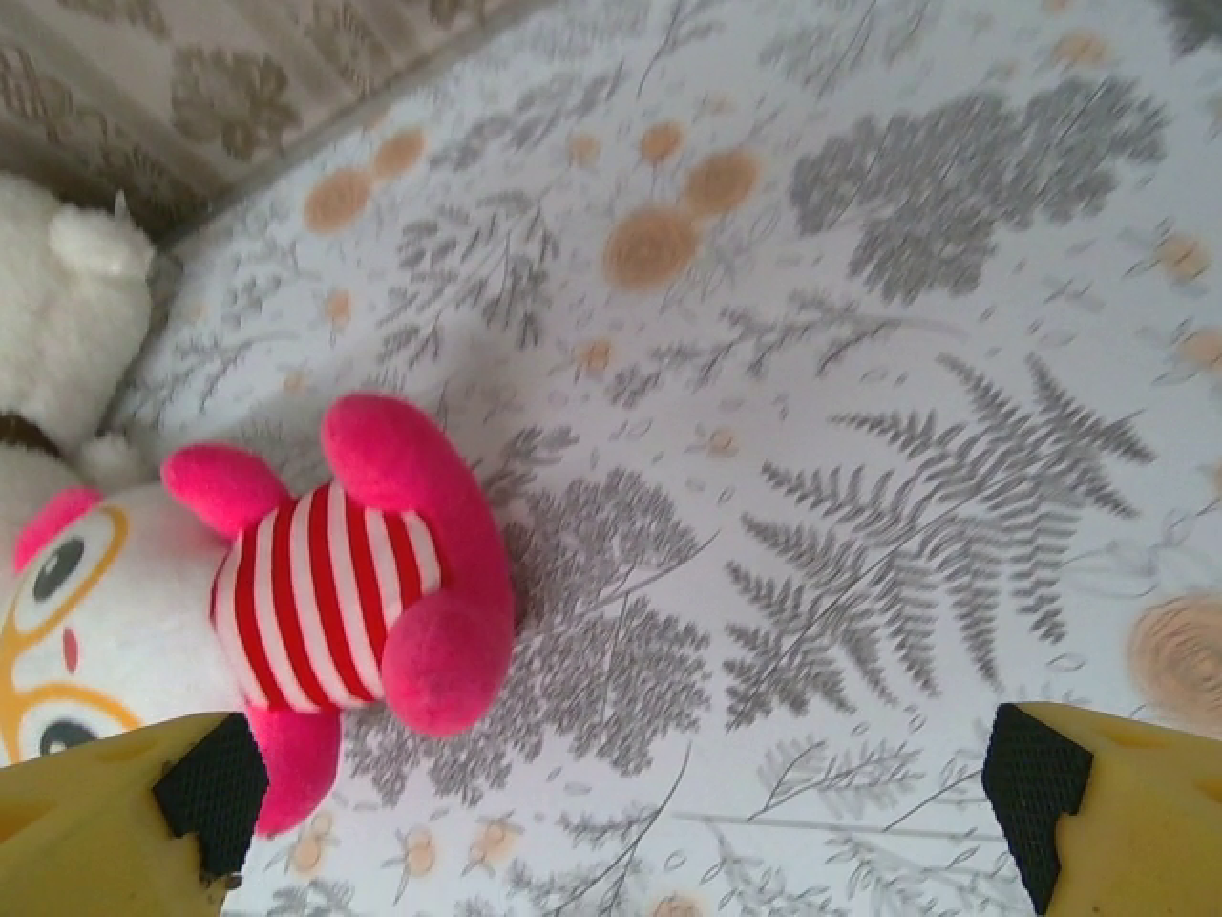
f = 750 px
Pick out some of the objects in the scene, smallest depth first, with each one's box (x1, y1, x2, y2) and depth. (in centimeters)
pink striped plush toy: [0, 395, 514, 835]; 23.7 cm
white teddy bear: [0, 172, 155, 590]; 32.6 cm

